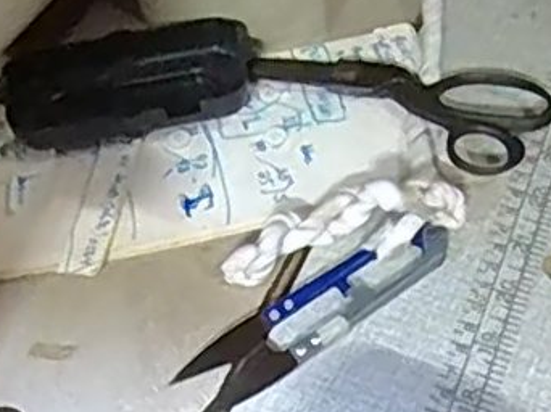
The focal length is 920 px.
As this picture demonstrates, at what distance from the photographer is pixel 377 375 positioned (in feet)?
1.140

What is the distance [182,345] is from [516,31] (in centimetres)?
22.9

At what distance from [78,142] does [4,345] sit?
10.4 cm

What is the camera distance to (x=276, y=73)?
0.443 metres

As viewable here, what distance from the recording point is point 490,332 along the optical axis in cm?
35.5

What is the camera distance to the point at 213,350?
361mm

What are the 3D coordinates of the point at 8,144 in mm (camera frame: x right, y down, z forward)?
(-124, -29, 429)

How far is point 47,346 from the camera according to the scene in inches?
14.42

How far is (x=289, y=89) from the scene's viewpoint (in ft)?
1.430

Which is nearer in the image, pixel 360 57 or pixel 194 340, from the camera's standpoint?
pixel 194 340

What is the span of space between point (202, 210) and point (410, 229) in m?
0.092

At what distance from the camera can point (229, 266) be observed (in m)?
0.371

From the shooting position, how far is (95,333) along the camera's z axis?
0.369 metres

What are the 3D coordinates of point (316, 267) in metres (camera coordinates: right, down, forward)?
(0.017, 0.025, 0.378)

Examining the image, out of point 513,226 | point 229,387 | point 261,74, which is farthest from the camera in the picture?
point 261,74

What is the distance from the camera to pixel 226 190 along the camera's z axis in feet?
1.330

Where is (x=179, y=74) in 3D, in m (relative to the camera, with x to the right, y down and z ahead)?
(-0.045, -0.062, 0.436)

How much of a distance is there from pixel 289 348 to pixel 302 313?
0.017 metres

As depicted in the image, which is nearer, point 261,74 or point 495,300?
point 495,300

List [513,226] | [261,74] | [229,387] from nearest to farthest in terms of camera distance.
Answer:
[229,387] → [513,226] → [261,74]

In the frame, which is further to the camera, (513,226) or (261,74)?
(261,74)

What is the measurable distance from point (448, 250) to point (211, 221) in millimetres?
100

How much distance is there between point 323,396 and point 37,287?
0.414ft
